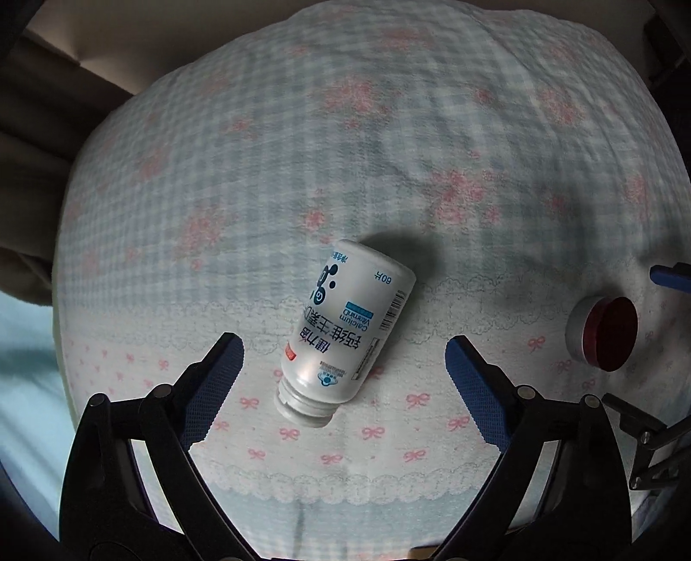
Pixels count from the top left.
Query: What's the distance between the spot at (213,285) and the white pill bottle at pixel (346,328)?
A: 24.5 cm
B: 2.5 cm
C: 5.4 cm
D: 11.4 cm
Result: D
Query: From the camera's point of view, is the white pill bottle at pixel (346,328) or the spot at (213,285) farther away?
A: the white pill bottle at pixel (346,328)
B: the spot at (213,285)
Result: B
Query: When you look at this picture and think about how far things are from the camera, which would you say is nearer, the spot at (161,244) or the spot at (428,401)?
A: the spot at (161,244)
B: the spot at (428,401)
Result: B
Query: Along the viewing direction, how far away is the spot at (369,63)?
A: 28.5 cm
B: 17.3 cm
C: 10.5 cm
D: 6.4 cm
Result: B
Query: Who's closer to the camera, the spot at (445,405) or the spot at (287,135)?
A: the spot at (445,405)
B: the spot at (287,135)
Result: A
Query: What distance is the spot at (141,199) from the camera at?
A: 13.9 cm
B: 29.4 cm
C: 9.6 cm
D: 20.2 cm
Result: D
Query: Distance from the spot at (161,244) to the spot at (428,401)?
A: 24.2 cm
B: 16.3 cm
C: 36.0 cm
D: 11.0 cm
Result: A
